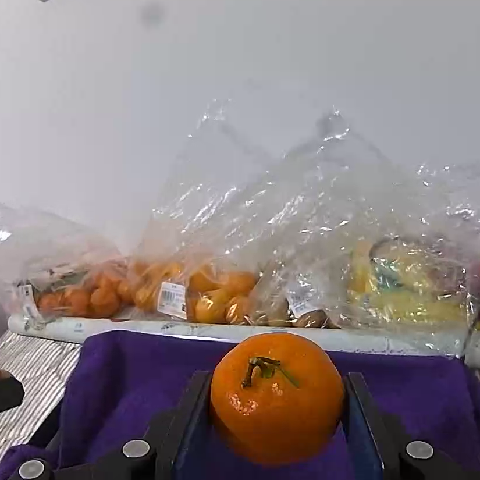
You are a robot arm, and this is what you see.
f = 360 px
What does the stemmed orange measure across?
(A) 19 mm
(B) 162 mm
(C) 39 mm
(D) 80 mm
(C)
